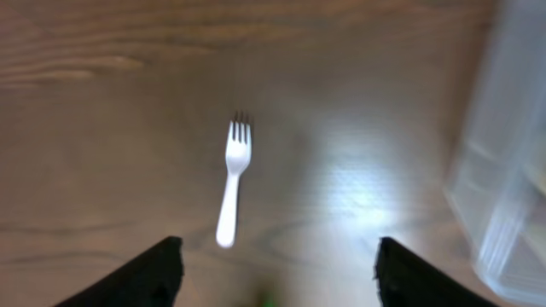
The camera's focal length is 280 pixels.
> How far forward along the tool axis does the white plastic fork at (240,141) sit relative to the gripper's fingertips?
Roughly 18.1 cm.
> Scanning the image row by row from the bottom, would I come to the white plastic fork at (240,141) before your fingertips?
No.
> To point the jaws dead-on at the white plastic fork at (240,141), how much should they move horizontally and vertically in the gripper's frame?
3.5 cm to the left, then 3.7 cm down.
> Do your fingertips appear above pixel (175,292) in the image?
Yes.
